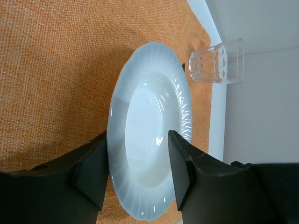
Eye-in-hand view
camera to the plate at column 149, row 116 distance pls
1. 130 mm 2. 44 mm 3. 76 mm 4. 223 mm
4.
Next: the surface at column 196, row 115 or the surface at column 159, row 16, which is closer to the camera?
1. the surface at column 196, row 115 2. the surface at column 159, row 16
2.
camera distance: the surface at column 221, row 71 less than the surface at column 59, row 178?
1. Yes 2. No
2.
Tell me the distance from the camera to the surface at column 99, row 42.
1. 165 mm 2. 244 mm 3. 360 mm 4. 112 mm
1.
Estimate depth: the surface at column 81, row 137.
1. 153 mm 2. 23 mm 3. 44 mm 4. 82 mm
1.
Say the depth of the surface at column 109, row 37.
1. 120 mm 2. 175 mm
2.
Distance from the surface at column 196, row 115 to the plate at column 149, row 116?
1. 284 mm 2. 92 mm 3. 134 mm 4. 195 mm
4.
dist the surface at column 81, row 137 to the surface at column 109, row 37?
1. 11 mm 2. 98 mm 3. 23 mm 4. 48 mm
2.
